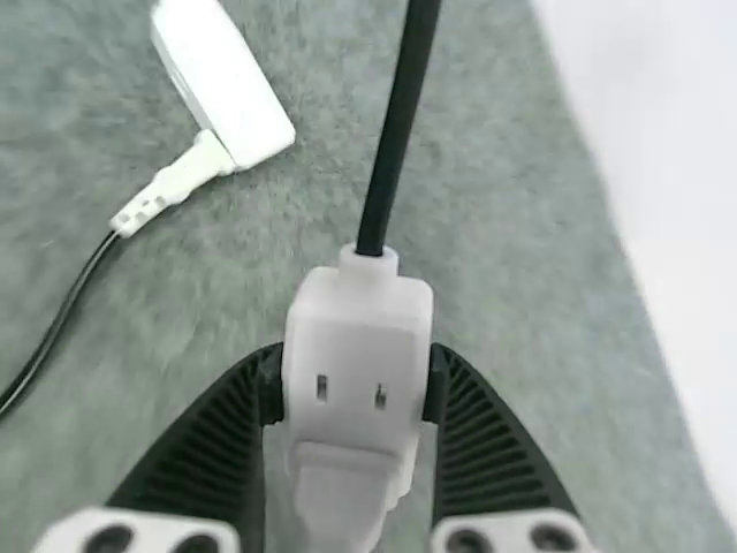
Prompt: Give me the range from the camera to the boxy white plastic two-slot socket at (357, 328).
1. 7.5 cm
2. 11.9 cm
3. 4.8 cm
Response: 2

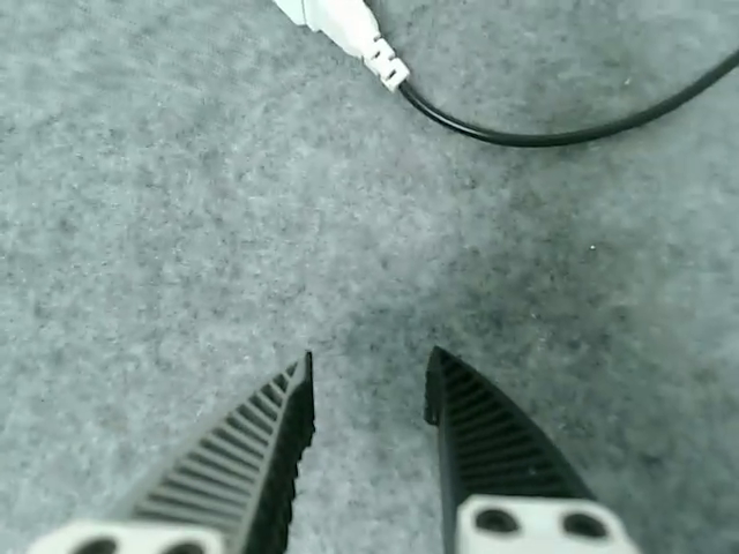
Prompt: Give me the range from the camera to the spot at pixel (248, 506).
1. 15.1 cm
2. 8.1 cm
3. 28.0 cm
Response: 2

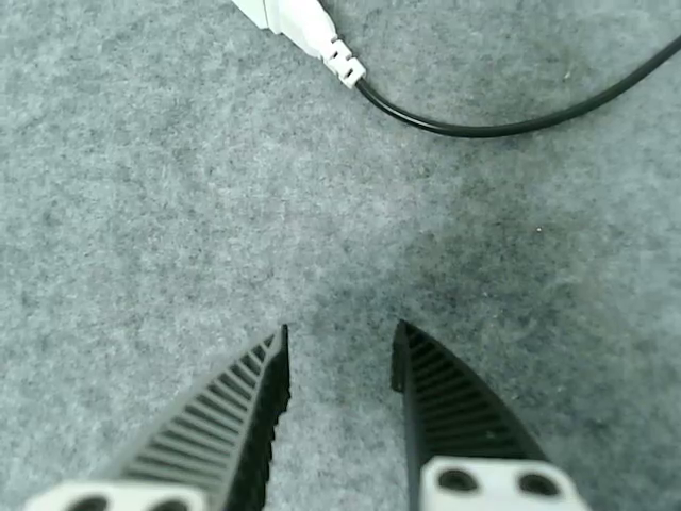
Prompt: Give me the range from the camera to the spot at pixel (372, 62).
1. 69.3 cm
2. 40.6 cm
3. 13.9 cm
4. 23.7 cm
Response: 3

